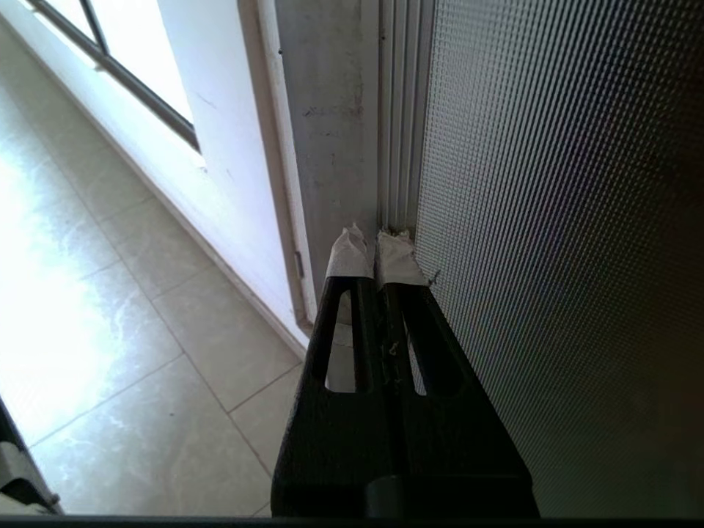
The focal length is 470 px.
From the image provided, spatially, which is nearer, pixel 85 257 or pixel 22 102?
pixel 85 257

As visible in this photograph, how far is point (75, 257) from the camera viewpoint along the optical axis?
6.461ft

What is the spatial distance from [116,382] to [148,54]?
3.616 ft

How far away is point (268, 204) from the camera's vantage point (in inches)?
45.26

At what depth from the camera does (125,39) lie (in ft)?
5.561

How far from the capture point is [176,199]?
6.404ft

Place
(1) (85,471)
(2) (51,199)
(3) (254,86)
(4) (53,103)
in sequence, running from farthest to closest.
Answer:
(4) (53,103)
(2) (51,199)
(1) (85,471)
(3) (254,86)

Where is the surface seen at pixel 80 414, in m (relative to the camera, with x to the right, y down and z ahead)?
(-0.877, 0.486, 1.485)

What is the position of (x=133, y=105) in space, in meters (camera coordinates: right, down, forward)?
(-0.833, -0.603, 1.765)

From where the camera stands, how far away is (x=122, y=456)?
138.6 centimetres

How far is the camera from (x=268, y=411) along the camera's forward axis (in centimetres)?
144.7

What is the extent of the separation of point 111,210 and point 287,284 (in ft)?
4.228

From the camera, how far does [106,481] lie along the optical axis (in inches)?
52.73

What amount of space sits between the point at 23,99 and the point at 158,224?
1.737m

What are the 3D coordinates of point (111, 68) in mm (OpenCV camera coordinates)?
(-1024, -832, 1971)

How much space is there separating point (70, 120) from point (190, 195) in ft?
5.037

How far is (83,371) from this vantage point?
5.212 ft

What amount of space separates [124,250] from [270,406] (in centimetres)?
101.7

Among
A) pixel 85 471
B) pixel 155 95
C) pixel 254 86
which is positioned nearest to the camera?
pixel 254 86

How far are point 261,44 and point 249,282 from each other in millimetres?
937

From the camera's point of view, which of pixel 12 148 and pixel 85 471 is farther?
pixel 12 148

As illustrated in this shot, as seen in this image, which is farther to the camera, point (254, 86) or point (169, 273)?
point (169, 273)

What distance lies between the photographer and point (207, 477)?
132.7cm
